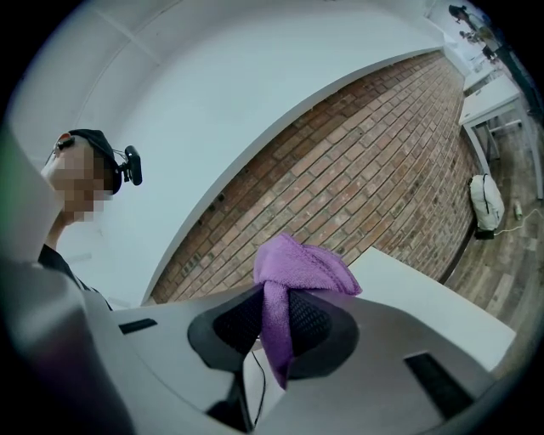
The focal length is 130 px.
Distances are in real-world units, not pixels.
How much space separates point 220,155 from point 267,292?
1.708 feet

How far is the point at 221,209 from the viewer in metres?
0.63

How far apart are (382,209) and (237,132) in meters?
0.74

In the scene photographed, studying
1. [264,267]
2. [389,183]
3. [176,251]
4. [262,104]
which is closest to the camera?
[264,267]

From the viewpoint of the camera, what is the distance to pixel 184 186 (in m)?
0.49

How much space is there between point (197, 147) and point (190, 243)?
0.53 meters

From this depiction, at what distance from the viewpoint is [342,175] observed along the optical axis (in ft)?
1.76

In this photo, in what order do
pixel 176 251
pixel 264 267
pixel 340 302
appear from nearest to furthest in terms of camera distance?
pixel 340 302 < pixel 264 267 < pixel 176 251

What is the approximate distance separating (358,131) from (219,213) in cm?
82.7

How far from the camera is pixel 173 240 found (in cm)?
54.0

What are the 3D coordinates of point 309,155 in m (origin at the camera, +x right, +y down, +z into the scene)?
(0.162, -0.296, 0.550)

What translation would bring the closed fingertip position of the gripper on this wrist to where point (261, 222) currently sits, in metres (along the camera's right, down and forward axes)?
(-0.058, -0.040, 0.501)

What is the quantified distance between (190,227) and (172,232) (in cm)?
9.8

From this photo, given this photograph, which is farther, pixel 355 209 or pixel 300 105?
pixel 355 209

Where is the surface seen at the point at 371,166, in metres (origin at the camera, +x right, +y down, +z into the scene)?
(0.464, -0.259, 0.509)

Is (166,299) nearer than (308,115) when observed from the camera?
No

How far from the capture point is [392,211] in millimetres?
507

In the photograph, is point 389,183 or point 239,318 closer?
point 239,318

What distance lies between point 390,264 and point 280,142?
69.9 centimetres

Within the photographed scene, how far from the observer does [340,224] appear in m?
0.55

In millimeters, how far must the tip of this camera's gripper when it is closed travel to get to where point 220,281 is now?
714

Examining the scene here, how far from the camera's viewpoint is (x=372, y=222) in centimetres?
52.8

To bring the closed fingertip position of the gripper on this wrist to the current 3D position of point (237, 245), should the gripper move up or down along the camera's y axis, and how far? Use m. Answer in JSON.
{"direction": "down", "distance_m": 0.083}

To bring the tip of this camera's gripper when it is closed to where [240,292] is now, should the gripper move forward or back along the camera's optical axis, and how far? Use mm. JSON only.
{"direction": "back", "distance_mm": 25}

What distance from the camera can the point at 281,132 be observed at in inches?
21.88

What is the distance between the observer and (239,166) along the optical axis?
1.699ft

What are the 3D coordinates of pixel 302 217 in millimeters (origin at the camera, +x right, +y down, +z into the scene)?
(124, -11, 578)
